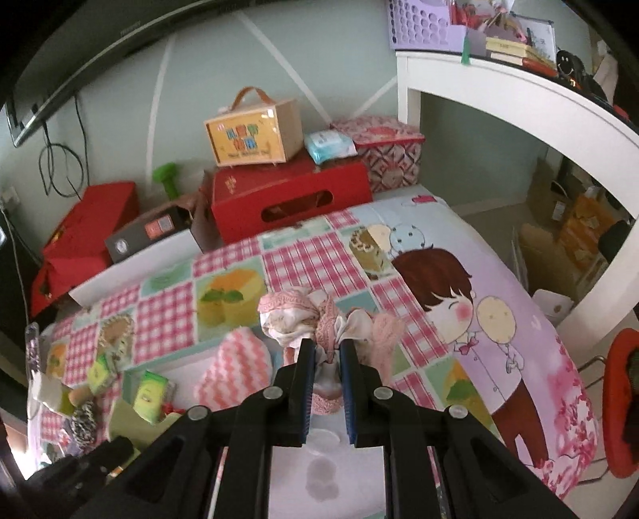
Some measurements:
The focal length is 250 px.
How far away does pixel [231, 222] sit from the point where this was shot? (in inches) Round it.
18 in
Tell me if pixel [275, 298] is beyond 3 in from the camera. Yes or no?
Yes
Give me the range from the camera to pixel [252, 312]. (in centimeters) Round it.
31 cm
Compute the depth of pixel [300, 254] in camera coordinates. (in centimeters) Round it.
37 cm
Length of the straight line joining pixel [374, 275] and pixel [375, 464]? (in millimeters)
235 mm
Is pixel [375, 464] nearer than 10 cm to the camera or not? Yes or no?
No
